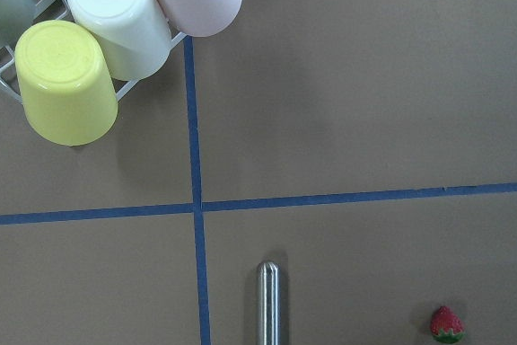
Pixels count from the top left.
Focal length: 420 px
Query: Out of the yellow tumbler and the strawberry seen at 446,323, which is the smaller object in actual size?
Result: strawberry
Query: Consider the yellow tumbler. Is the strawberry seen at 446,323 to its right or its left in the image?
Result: right
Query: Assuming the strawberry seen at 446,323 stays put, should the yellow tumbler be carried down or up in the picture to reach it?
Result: down
